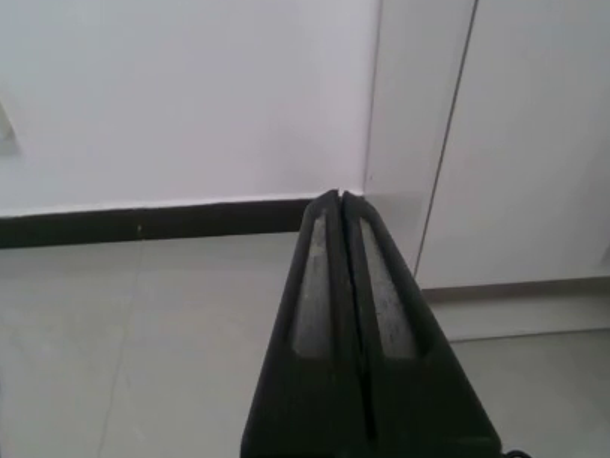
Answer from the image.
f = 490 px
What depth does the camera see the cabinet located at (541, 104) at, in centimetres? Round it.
around 50 centimetres

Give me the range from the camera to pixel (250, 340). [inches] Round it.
around 31 inches

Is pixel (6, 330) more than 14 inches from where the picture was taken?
yes

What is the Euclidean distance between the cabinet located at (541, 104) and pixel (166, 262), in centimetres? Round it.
around 66 centimetres

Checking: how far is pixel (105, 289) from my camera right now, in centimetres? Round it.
around 85 centimetres

